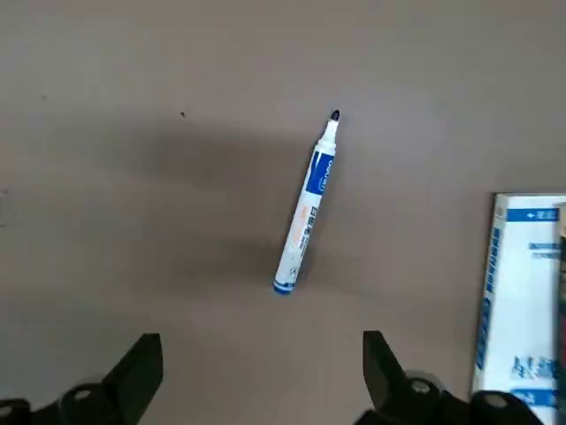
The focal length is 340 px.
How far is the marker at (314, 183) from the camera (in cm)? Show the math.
Actual span ≈ 13.6 cm
Edge pixels: (281, 293), (337, 110)
Span in the image = √((337 − 281)² + (293 − 110)²) = 191 px
Depth = focal length × actual span ÷ span in the image = 340 × 13.6 ÷ 191 = 24.2 cm
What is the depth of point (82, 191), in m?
0.260
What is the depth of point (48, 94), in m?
0.247
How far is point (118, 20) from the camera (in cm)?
23.4
